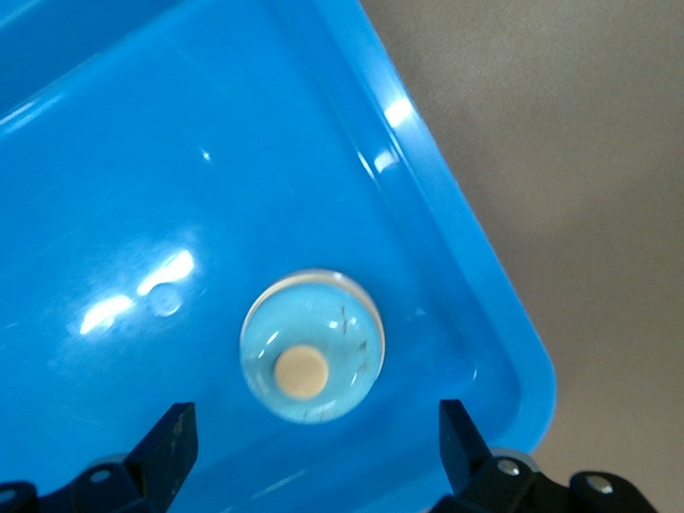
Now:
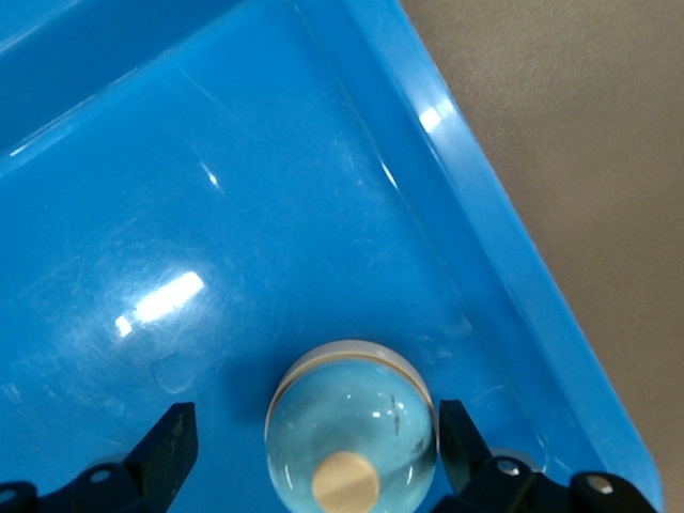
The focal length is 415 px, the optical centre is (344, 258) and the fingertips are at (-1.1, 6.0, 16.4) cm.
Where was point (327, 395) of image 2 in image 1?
[290, 306]
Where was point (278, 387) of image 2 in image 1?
[254, 302]
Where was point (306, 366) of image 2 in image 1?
[276, 286]
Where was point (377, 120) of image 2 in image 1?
[349, 108]
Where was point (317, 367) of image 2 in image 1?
[285, 287]
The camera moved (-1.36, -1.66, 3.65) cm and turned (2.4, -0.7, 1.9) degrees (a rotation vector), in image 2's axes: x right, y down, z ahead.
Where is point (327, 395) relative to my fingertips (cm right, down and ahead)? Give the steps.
Match in image 1: (290, 306)
Lens distortion: small
Without the rotation = (290, 306) rotated by (-2.4, 0.7, -1.9) degrees = (297, 325)
Shift in y = 325 − 395 = -70 px
Pixels from centre = 325 − 258 = 67 px
Depth = (focal length × move down − pixels from centre × move ahead) ÷ shift = (415 × (-1.66) − 67 × 3.65) ÷ (-70) = (-688.9 − 244.55) ÷ (-70) = -933.45 ÷ (-70) = 13.3 cm
Right of the camera = (x − centre x) × depth ÷ focal length = (327 − 344) × 13.3 ÷ 415 = -0.5 cm
Down from the camera = (y − centre y) × depth ÷ focal length = (395 − 258) × 13.3 ÷ 415 = 4.4 cm
Offset = (right, down, depth) − fingertips = (-0.5, 4.4, 13.3) − (-1.1, 6.0, 16.4) = (0.6, -1.6, -3.1) cm
Between the fingers? no
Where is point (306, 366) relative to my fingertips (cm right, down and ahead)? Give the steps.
Match in image 1: (276, 286)
Lens distortion: small
Without the rotation = (276, 286) rotated by (-2.4, 0.7, -1.9) degrees = (282, 306)
Shift in y = 306 − 366 = -60 px
Pixels from centre = 306 − 258 = 48 px
Depth = (focal length × move down − pixels from centre × move ahead) ÷ shift = (415 × (-1.66) − 48 × 3.65) ÷ (-60) = (-688.9 − 175.2) ÷ (-60) = -864.1 ÷ (-60) = 14.4 cm
Right of the camera = (x − centre x) × depth ÷ focal length = (306 − 344) × 14.4 ÷ 415 = -1.3 cm
Down from the camera = (y − centre y) × depth ÷ focal length = (366 − 258) × 14.4 ÷ 415 = 3.7 cm
Offset = (right, down, depth) − fingertips = (-1.3, 3.7, 14.4) − (-1.1, 6.0, 16.4) = (-0.2, -2.3, -2.0) cm
Between the fingers? no
